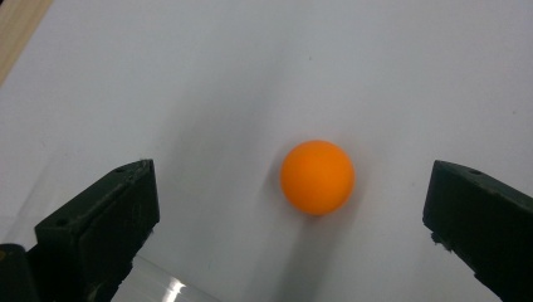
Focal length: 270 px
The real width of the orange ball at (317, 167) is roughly 3.7 centimeters.
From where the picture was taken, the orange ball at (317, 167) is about 13.3 centimeters away.
